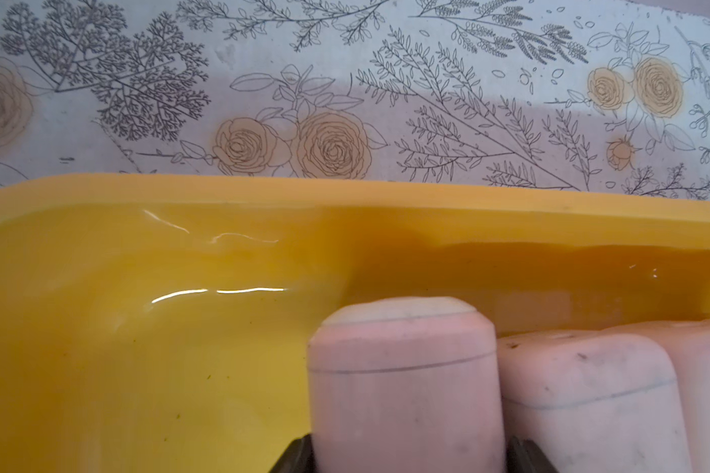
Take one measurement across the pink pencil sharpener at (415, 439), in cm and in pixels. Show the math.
Actual span ≈ 4.9 cm
Edges: (312, 445), (504, 435)
Span in pixels = √((504 − 312)² + (445 − 435)²) = 192 px
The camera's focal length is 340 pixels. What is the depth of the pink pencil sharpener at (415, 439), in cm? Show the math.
Depth = focal length × actual span ÷ span in pixels = 340 × 4.9 ÷ 192 = 8.7 cm
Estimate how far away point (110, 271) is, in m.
0.123
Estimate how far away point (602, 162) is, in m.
0.207
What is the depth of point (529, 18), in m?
0.206
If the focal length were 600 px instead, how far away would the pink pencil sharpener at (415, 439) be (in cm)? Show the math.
Depth = focal length × actual span ÷ span in pixels = 600 × 4.9 ÷ 192 = 15.3 cm
